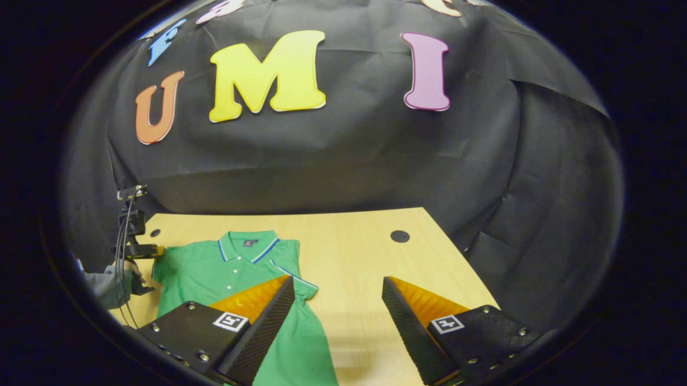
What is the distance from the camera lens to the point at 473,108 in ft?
1.508

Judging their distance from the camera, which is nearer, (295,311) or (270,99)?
(295,311)

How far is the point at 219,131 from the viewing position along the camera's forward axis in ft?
1.484

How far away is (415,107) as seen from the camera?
46.0 cm

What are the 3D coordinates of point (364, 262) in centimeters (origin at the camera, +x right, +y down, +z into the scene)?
(4.8, 17.9, 40.7)

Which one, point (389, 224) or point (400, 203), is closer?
point (389, 224)

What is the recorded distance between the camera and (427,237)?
472mm

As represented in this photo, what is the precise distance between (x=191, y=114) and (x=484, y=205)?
1.113 meters

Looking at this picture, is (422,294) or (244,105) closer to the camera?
(422,294)

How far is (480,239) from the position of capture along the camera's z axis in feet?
2.176

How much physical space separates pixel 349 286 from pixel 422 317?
0.303m

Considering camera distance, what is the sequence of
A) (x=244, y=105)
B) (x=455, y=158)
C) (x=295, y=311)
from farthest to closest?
(x=455, y=158), (x=244, y=105), (x=295, y=311)

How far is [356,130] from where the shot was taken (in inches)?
19.23

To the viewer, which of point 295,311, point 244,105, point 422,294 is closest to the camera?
point 422,294

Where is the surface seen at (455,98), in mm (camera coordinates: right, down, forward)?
(350, -338, 447)

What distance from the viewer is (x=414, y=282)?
342 millimetres

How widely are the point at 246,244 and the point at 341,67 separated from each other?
60.5 centimetres

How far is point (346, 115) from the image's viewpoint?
0.469m

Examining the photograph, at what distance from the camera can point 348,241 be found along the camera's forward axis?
47.6cm

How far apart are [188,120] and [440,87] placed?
2.585 feet

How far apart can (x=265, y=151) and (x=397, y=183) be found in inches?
16.20

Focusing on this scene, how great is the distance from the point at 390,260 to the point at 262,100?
57.6cm

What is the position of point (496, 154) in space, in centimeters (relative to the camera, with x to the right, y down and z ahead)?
(56.1, -16.5, 51.7)
